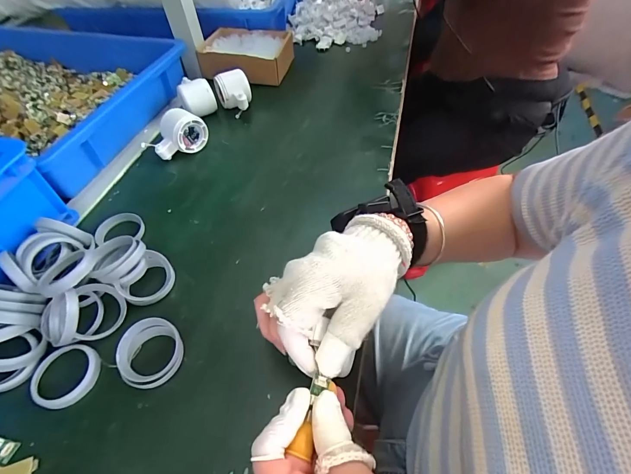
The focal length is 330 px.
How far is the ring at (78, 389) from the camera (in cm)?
32.4
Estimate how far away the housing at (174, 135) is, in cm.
52.6
